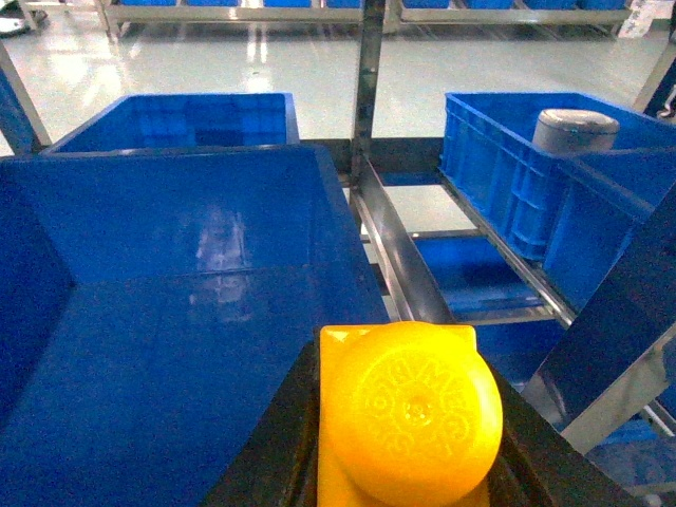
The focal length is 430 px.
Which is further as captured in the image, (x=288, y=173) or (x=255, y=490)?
(x=288, y=173)

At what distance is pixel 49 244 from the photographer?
0.50 m

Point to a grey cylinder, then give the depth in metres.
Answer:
[574, 130], 0.779 metres

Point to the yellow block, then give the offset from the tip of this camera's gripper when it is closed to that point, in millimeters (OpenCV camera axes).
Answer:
(409,417), offset (1, 1, -36)

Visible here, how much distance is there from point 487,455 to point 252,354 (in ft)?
1.39

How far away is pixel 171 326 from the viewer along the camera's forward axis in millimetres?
491

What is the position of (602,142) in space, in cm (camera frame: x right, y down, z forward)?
(48.0, -22.7, 78.6)

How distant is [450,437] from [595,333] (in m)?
0.19

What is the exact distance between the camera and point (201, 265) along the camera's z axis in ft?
1.83

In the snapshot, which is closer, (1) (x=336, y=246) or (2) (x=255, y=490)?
(2) (x=255, y=490)

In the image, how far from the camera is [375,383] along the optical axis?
0.216 feet

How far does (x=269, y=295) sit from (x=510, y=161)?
429 mm

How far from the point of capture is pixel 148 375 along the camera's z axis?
1.441 ft

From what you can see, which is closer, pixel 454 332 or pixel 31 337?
pixel 454 332

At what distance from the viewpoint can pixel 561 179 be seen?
561 mm

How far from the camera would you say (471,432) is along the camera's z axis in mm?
63

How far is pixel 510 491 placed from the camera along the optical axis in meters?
0.07

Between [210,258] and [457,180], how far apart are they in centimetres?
55.9

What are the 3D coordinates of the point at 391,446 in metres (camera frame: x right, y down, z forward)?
(0.007, 0.027, 0.063)
